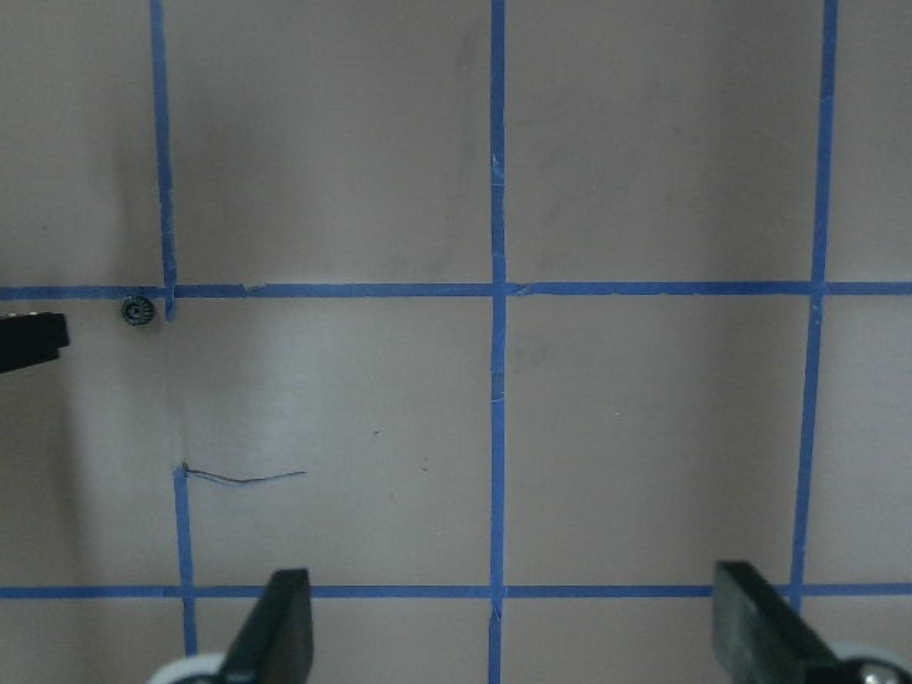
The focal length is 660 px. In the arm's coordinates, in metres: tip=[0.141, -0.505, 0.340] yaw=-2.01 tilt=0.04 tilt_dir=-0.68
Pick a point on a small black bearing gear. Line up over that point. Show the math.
Small black bearing gear: at (137, 309)
Going straight down, the gripper lands at: (474, 390)
Gap right in the image ≈ -0.251 m
Gap up in the image ≈ 0.068 m
Image right, in the arm's axes = (cos(yaw), sin(yaw)) = (cos(-2.01), sin(-2.01)) = (-0.425, -0.905)
Image up, in the arm's axes = (-sin(yaw), cos(yaw)) = (0.905, -0.425)
Move = gap right × image right + gap up × image up = -0.251 × (-0.425, -0.905) + 0.068 × (0.905, -0.425) = (0.168, 0.198) m
Target = tip + move = (0.141, -0.505) + (0.168, 0.198) = (0.309, -0.307) m
Length of the move = √(0.168² + 0.198²) = 0.260 m
Lined up before the move (within 0.02 m)? 0.260 ≥ 0.02, so no
